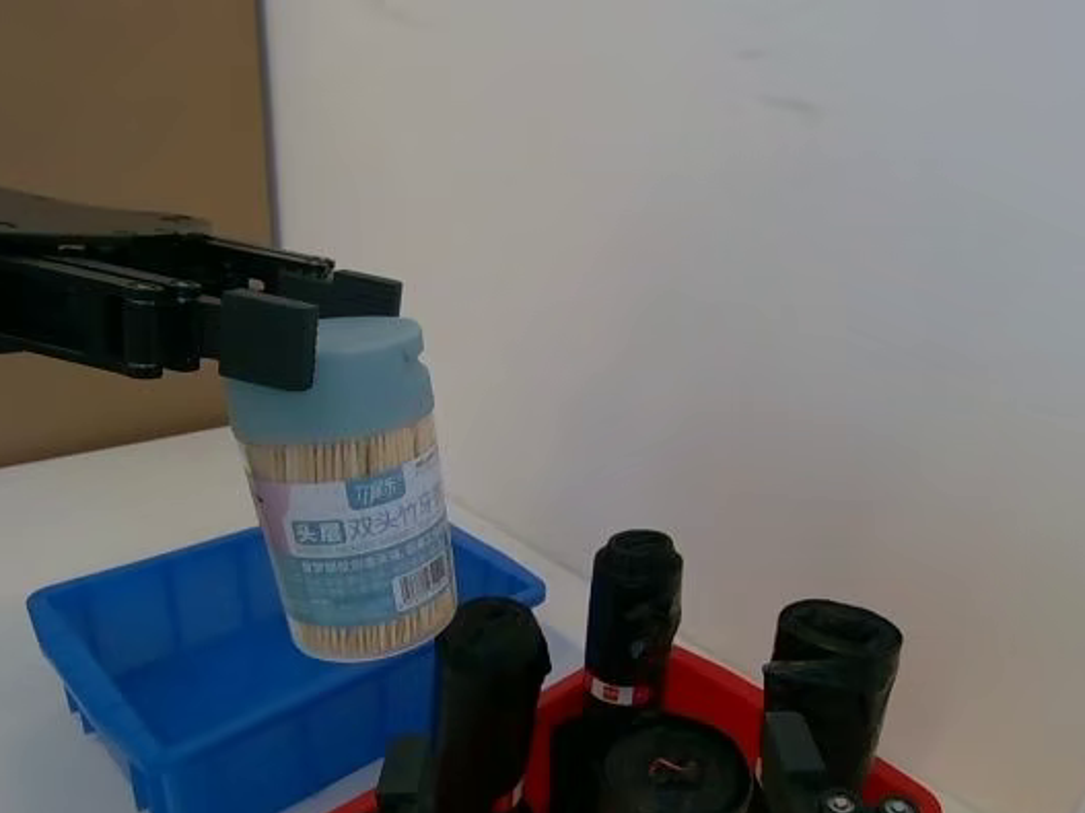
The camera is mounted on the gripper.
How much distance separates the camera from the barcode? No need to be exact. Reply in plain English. It's 0.21 m away.
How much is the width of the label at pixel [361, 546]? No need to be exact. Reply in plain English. It's about 0.04 m across.
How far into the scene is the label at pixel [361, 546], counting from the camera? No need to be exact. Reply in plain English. That's 0.20 m.
